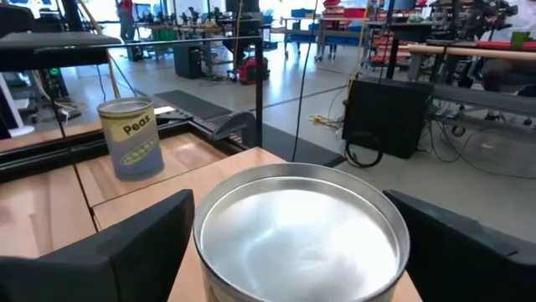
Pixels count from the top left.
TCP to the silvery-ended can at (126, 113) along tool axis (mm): 232
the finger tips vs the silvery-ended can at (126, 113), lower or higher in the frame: lower
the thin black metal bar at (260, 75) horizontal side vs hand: left
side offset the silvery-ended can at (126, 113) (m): left: 0.18
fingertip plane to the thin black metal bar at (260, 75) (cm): 24
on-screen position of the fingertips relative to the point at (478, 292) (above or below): above
